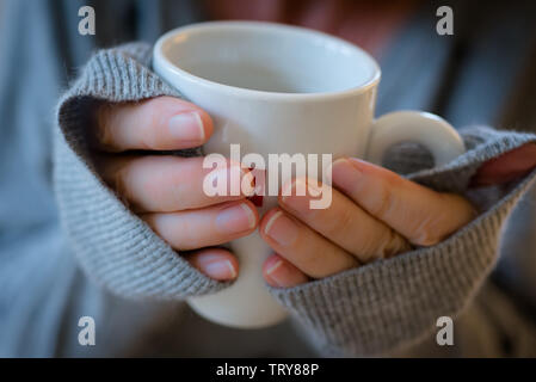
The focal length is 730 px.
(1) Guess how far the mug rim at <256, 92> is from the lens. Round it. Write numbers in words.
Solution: Twenty-five centimetres
